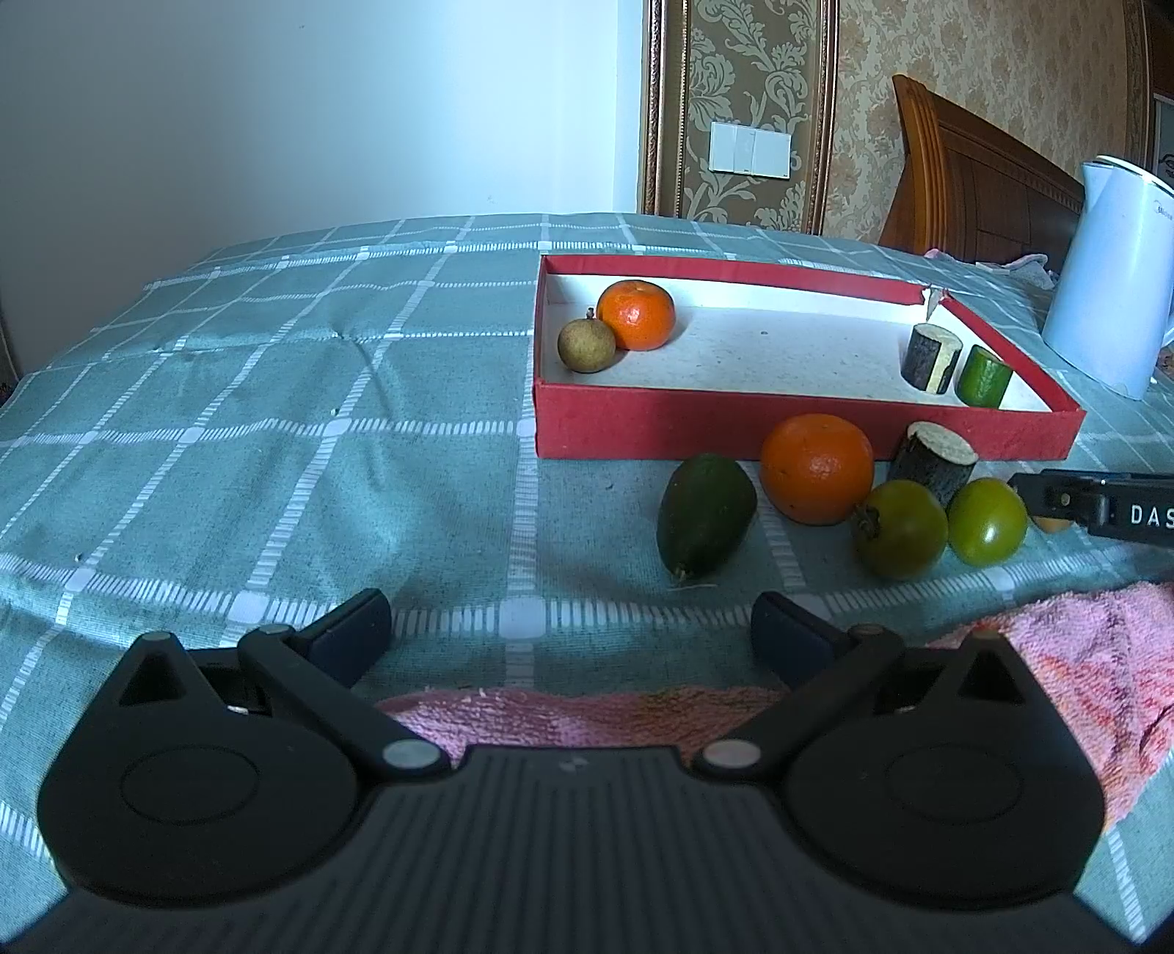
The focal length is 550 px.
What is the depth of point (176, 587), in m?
0.154
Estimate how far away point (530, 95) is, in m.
0.758
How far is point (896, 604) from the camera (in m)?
0.157
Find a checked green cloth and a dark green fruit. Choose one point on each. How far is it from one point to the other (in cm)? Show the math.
Checked green cloth: pixel (294, 441), depth ≈ 22.9 cm
Dark green fruit: pixel (705, 511), depth ≈ 16.3 cm
Gap in the image plane ≈ 17.0 cm
Depth gap = 22.9 - 16.3 = 6.6 cm
Total distance = √(gap in the image plane² + depth gap²) = √(17.0² + 6.6²) = 18.2 cm
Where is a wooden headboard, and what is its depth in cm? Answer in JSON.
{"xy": [976, 184], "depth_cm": 92.8}
